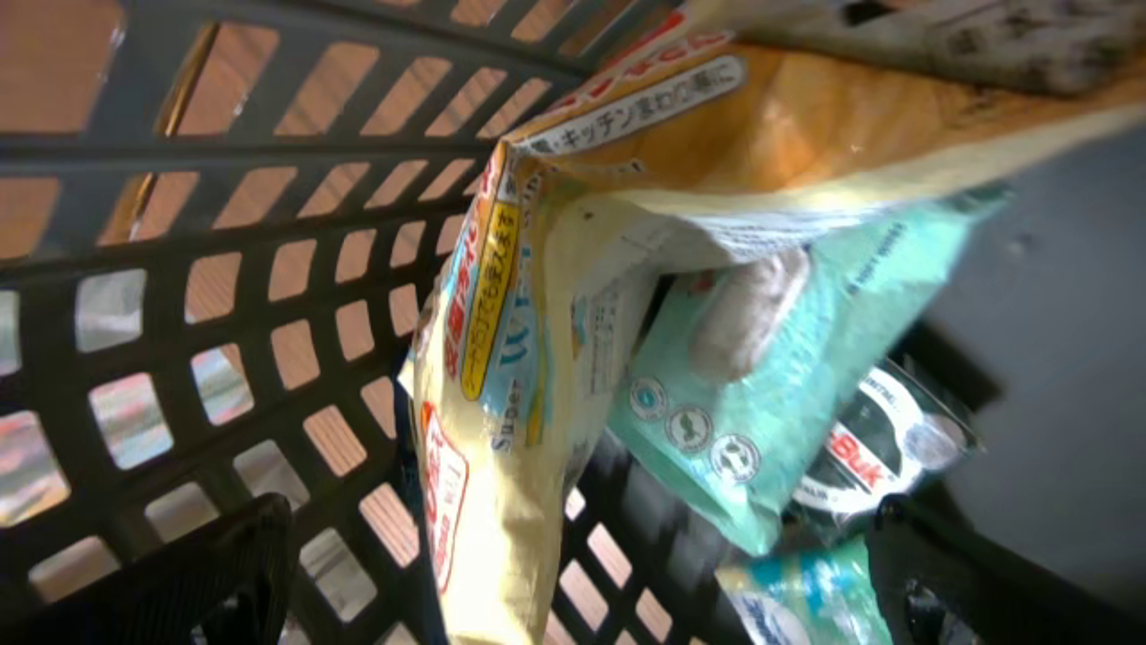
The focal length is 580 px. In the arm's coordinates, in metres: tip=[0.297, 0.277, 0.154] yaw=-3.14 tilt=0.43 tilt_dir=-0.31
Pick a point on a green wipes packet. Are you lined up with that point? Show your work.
Green wipes packet: pixel (774, 330)
Going straight down, the gripper lands at: (692, 352)
Gap right in the picture ≈ 0.022 m
Gap up in the picture ≈ 0.011 m
Picture right, in the arm's axes = (cos(yaw), sin(yaw)) = (cos(-3.14), sin(-3.14)) = (-1.000, -0.002)
Picture up, in the arm's axes = (-sin(yaw), cos(yaw)) = (0.002, -1.000)
Move = gap right · picture right + gap up · picture up = 0.022 · (-1.000, -0.002) + 0.011 · (0.002, -1.000) = (-0.022, -0.011) m
Goal = tip + move = (0.297, 0.277) + (-0.022, -0.011) = (0.275, 0.266) m
Length of the move = √((-0.022)² + (-0.011)²) = 0.025 m
Lined up (within 0.02 m)? 0.025 ≥ 0.02, so no
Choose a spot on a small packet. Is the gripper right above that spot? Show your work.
Small packet: pixel (901, 438)
Going straight down, the gripper lands at: (692, 352)
Gap right in the picture ≈ 0.062 m
Gap up in the picture ≈ -0.027 m
Picture right, in the arm's axes = (cos(yaw), sin(yaw)) = (cos(-3.14), sin(-3.14)) = (-1.000, -0.002)
Picture up, in the arm's axes = (-sin(yaw), cos(yaw)) = (0.002, -1.000)
Move = gap right · picture right + gap up · picture up = 0.062 · (-1.000, -0.002) + (-0.027) · (0.002, -1.000) = (-0.062, 0.027) m
Goal = tip + move = (0.297, 0.277) + (-0.062, 0.027) = (0.235, 0.304) m
Length of the move = √((-0.062)² + 0.027²) = 0.068 m
Lined up (within 0.02 m)? 0.068 ≥ 0.02, so no
